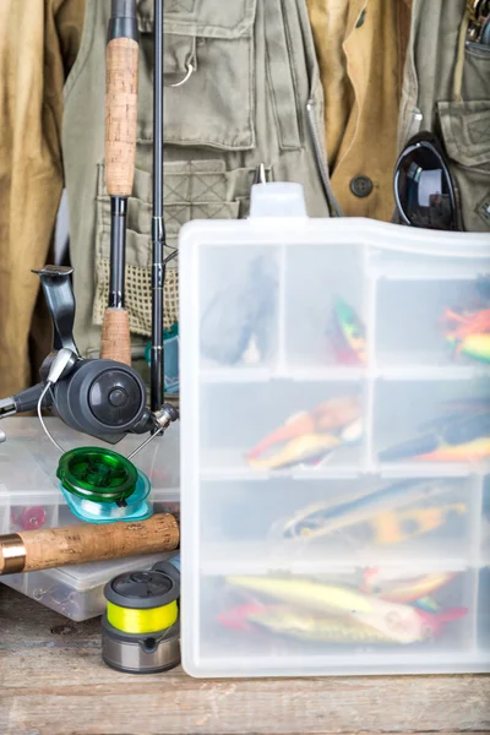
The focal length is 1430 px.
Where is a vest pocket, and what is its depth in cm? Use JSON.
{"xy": [178, 211], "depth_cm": 117.4}
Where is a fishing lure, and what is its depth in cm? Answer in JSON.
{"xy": [352, 606], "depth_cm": 82.7}
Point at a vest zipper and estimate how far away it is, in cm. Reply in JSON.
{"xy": [321, 159], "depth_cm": 116.2}
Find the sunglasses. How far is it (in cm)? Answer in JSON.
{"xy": [425, 185], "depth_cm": 111.2}
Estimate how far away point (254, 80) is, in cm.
115.7
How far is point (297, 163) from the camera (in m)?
1.167
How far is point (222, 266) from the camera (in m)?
0.800
